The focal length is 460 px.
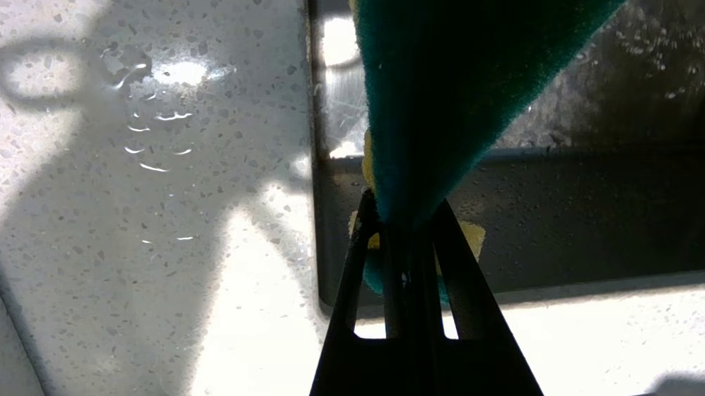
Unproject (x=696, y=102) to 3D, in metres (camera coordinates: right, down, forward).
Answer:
(0.365, -0.102, 0.479)

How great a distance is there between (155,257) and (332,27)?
0.882 ft

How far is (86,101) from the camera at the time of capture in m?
0.197

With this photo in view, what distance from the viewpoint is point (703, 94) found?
0.476 m

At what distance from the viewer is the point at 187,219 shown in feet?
0.738

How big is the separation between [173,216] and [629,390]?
339 millimetres

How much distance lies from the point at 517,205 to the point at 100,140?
321 mm

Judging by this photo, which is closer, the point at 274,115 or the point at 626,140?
the point at 274,115

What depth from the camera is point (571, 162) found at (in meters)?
0.471

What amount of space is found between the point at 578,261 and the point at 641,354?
0.079 m

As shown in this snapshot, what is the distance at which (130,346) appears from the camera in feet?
0.828

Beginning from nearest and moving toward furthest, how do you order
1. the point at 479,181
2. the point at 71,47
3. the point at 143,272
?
1. the point at 71,47
2. the point at 143,272
3. the point at 479,181

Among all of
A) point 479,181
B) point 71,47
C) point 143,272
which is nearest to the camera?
point 71,47

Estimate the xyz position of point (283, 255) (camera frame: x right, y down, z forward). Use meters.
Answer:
(-0.036, 0.030, 0.240)

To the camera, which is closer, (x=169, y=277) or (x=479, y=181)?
(x=169, y=277)

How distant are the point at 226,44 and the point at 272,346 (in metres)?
0.166

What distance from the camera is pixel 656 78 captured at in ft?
1.529

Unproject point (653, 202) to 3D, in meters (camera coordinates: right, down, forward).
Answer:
(0.265, 0.004, 0.396)

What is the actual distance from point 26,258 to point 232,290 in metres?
0.099

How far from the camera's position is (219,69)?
199 millimetres

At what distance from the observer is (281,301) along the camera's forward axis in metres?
0.252

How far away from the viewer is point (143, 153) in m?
0.209

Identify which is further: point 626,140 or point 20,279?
point 626,140
